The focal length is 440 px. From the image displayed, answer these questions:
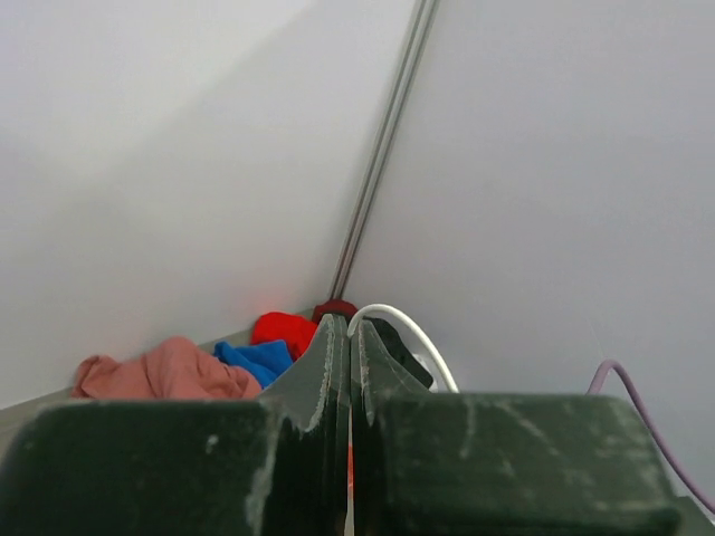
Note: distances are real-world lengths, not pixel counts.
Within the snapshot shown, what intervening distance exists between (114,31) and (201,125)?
0.543ft

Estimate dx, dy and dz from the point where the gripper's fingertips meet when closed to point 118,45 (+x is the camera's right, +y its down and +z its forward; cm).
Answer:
(-29.2, -29.6, 38.6)

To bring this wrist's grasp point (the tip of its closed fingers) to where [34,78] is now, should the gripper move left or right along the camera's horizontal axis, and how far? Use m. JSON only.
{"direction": "left", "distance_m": 0.369}

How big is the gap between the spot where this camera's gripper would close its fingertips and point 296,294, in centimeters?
92.7

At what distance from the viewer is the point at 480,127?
2.619ft

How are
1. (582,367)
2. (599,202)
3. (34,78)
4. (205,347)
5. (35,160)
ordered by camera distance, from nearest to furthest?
(34,78) → (35,160) → (599,202) → (582,367) → (205,347)

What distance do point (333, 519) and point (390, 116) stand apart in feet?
2.999

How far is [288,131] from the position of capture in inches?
30.67

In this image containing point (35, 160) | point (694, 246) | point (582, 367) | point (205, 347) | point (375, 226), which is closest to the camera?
point (35, 160)

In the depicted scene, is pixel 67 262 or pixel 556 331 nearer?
pixel 67 262

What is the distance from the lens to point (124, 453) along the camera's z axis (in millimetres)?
31

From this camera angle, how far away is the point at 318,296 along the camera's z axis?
1.134 meters

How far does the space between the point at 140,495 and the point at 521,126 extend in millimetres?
817

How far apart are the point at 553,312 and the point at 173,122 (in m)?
0.687

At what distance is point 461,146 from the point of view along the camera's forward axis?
32.69 inches

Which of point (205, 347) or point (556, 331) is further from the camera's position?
point (205, 347)

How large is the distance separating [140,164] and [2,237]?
19.6 cm

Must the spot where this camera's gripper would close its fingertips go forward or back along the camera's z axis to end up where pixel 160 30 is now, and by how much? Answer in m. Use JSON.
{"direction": "forward", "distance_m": 0.408}

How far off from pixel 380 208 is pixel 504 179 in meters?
0.304

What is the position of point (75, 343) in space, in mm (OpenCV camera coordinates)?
(-472, 122, 723)

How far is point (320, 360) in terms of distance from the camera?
99mm

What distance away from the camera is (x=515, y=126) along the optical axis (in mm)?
754

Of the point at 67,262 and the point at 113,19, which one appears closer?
the point at 113,19

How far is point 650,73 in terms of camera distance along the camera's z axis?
608mm

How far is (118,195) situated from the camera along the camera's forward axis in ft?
2.095

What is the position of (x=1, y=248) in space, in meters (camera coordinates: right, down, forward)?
(-0.469, -0.029, 0.570)

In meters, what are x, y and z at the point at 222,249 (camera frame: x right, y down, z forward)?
(-0.257, -0.039, 0.829)
